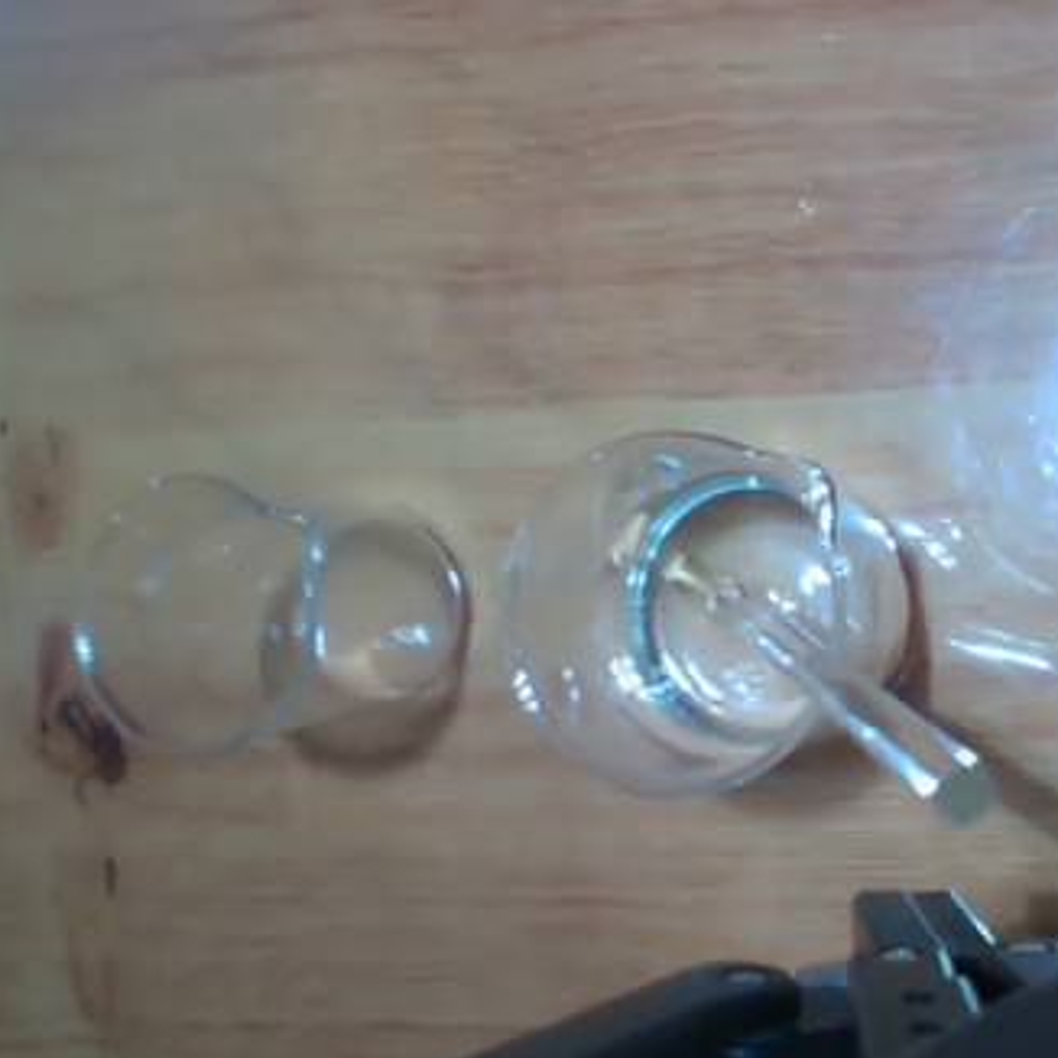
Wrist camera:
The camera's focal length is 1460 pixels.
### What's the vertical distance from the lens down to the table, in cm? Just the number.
40.4

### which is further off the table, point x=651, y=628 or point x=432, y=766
point x=651, y=628

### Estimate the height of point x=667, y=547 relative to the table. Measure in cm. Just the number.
2.8

